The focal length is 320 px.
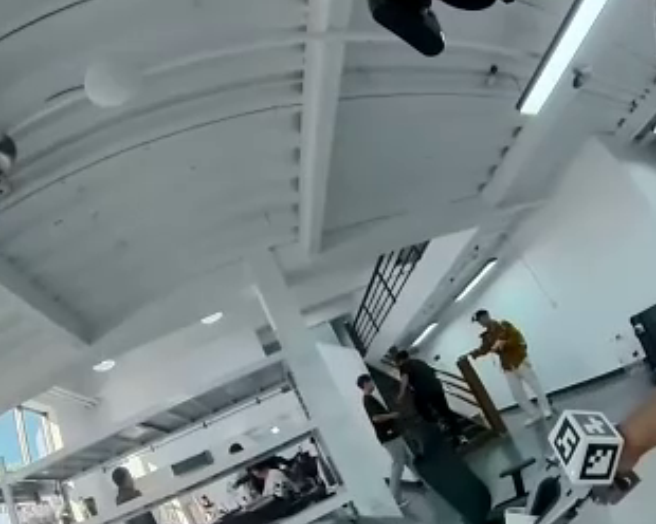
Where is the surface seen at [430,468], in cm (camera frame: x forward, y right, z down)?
(152.9, 60.4, 118.3)

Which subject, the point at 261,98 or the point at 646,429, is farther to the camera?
the point at 261,98

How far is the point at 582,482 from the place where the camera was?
0.856 ft

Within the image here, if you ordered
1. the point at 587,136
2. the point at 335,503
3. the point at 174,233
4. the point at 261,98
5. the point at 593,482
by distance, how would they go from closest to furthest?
the point at 593,482 < the point at 335,503 < the point at 261,98 < the point at 174,233 < the point at 587,136

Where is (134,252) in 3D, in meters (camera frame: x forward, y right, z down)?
(2.186, -1.376, -0.129)

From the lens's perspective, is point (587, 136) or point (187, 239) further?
point (587, 136)

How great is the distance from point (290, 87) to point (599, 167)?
3.918 m

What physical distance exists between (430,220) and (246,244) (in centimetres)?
194.3

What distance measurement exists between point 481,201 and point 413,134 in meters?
1.726

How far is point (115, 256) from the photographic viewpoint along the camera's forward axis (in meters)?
2.111

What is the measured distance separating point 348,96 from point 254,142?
0.635 m

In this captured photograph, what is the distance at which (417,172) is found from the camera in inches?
116.20

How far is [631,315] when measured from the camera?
10.469 feet

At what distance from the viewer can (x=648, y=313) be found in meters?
2.948

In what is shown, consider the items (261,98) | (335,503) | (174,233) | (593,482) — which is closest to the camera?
(593,482)

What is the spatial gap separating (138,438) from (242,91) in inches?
88.99

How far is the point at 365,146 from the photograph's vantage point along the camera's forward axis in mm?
2448

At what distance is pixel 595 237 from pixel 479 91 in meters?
2.841

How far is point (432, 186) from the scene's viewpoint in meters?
3.237

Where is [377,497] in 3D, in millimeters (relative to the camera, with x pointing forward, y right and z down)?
(1729, 323, 1572)

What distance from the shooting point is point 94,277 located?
213.7 cm

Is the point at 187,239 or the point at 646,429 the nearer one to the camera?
the point at 646,429

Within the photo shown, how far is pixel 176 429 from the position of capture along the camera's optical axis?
1989 mm
